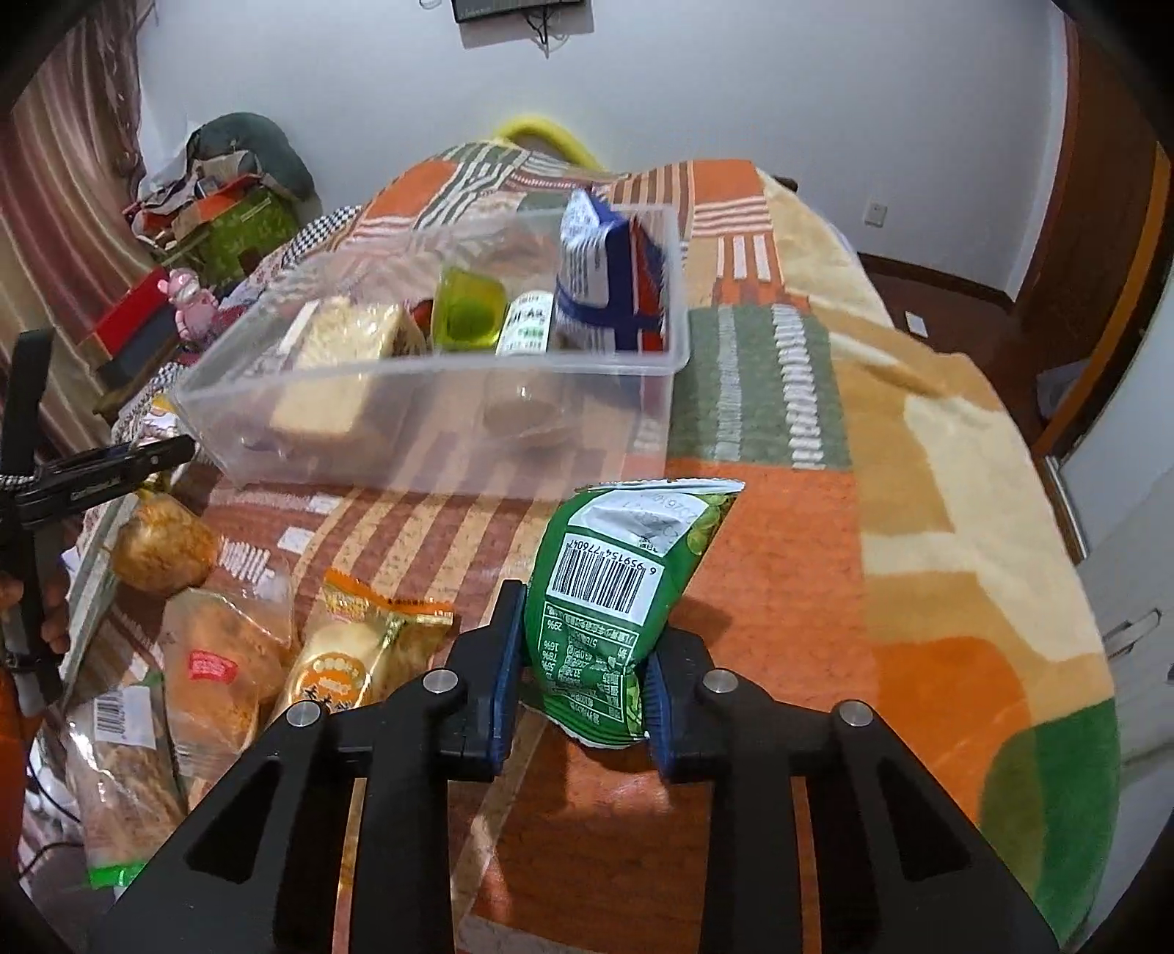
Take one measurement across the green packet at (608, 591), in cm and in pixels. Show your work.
True size ≈ 2.9 cm
Edge pixels: (535, 562), (668, 615)
Size in pixels = √((668 − 535)² + (615 − 562)²) = 143 px
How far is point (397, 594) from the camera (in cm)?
13.0
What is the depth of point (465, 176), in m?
0.507
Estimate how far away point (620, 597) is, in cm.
8.4
